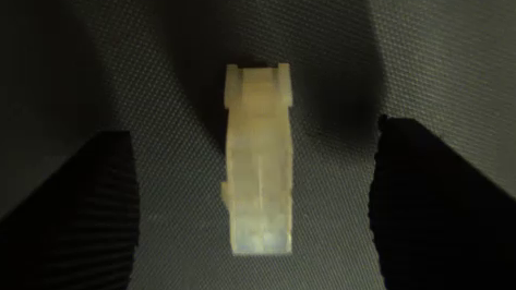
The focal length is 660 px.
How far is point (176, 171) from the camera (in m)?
0.14
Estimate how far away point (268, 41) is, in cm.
12.9
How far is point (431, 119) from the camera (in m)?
0.14
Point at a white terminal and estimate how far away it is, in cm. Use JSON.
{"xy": [258, 161], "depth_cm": 11.6}
